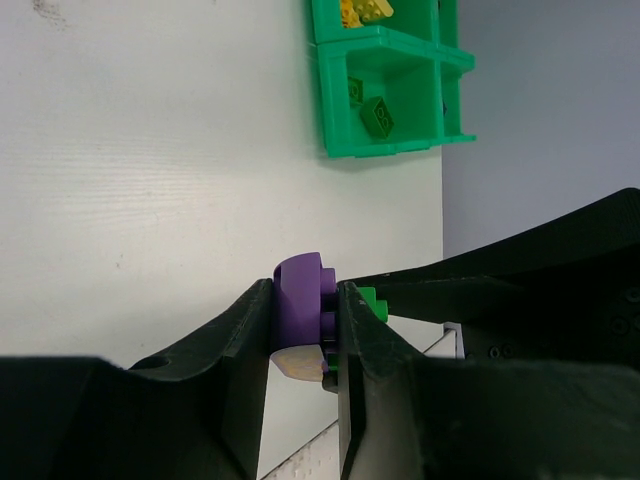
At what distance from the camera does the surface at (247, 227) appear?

0.384 metres.

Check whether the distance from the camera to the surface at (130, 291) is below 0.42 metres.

Yep.

